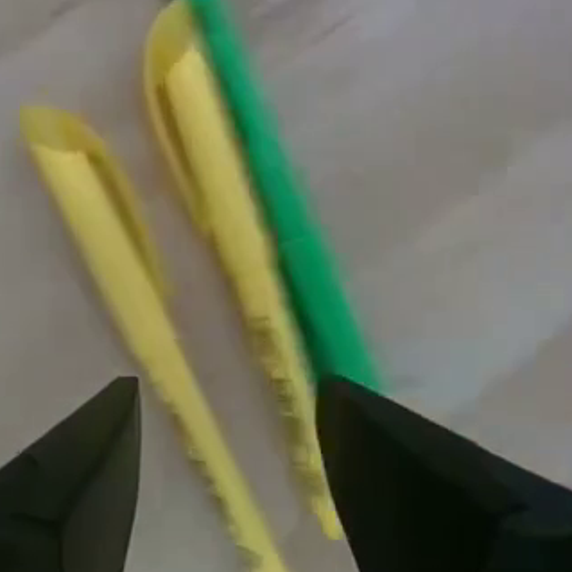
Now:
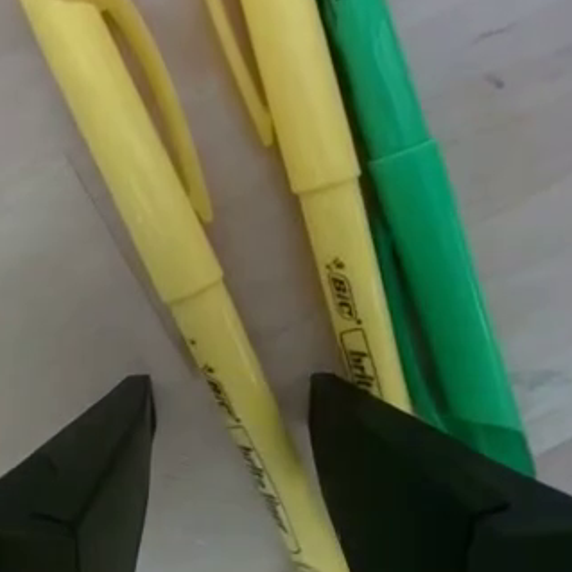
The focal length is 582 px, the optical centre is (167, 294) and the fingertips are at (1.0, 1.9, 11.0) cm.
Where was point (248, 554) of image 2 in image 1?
[203, 544]
